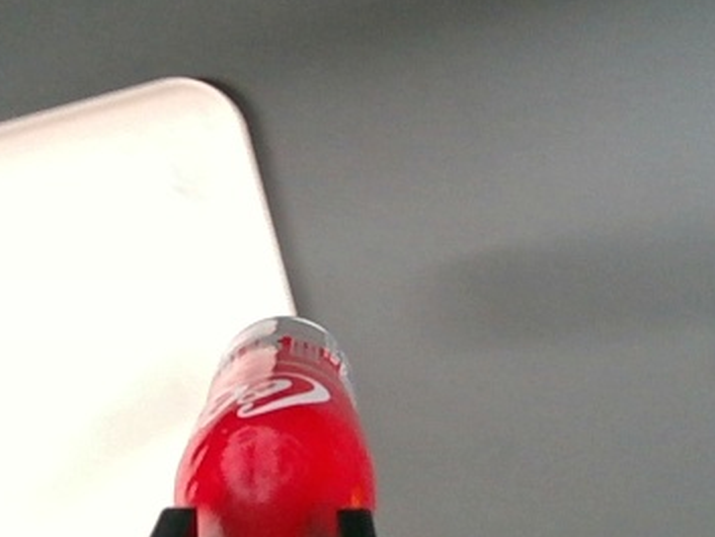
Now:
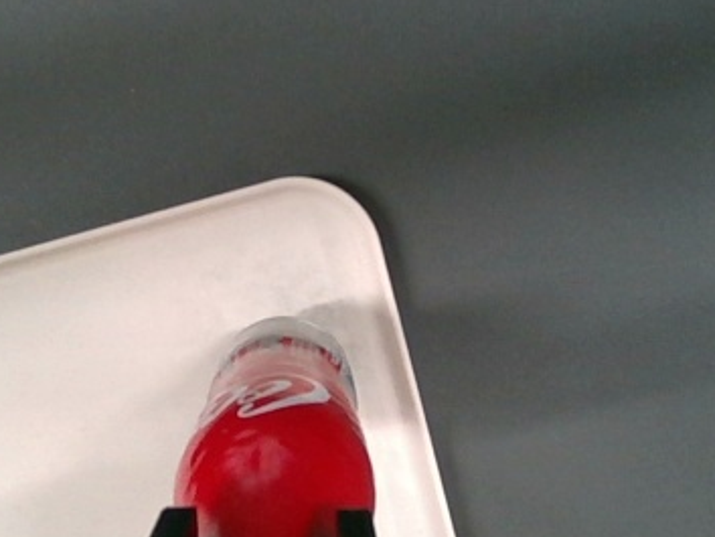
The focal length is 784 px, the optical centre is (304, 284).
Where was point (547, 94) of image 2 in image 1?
[375, 16]
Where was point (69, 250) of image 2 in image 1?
[15, 132]
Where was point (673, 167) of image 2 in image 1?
[470, 75]
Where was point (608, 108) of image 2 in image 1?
[421, 28]
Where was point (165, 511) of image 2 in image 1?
on the gripper
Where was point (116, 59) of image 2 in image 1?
out of view
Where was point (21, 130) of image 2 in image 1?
out of view
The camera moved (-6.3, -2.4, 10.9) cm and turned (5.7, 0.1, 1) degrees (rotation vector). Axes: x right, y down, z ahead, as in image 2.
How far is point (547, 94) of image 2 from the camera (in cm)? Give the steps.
Same point in image 1: (375, 16)
Lens distortion: small
With the camera's turn undone = (375, 16) rotated by (-5.7, -0.1, -1) degrees = (368, 99)
Shift in x = 368 - 547 = -179 px
Pixels from centre = 368 - 304 = 64 px
Depth = (focal length × move right - pixels from centre × move ahead) / shift = (784 × (-6.3) - 64 × 10.9) / (-179) = (-4939.2 - 697.6) / (-179) = -5636.8 / (-179) = 31.5 cm
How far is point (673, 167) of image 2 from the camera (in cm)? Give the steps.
Same point in image 1: (470, 75)
Lens distortion: small
With the camera's turn undone = (470, 75) rotated by (-5.7, -0.1, -1) degrees = (462, 154)
Shift in x = 462 - 673 = -211 px
Pixels from centre = 462 - 304 = 158 px
Depth = (focal length × move right - pixels from centre × move ahead) / shift = (784 × (-6.3) - 158 × 10.9) / (-211) = (-4939.2 - 1722.2) / (-211) = -6661.4 / (-211) = 31.6 cm
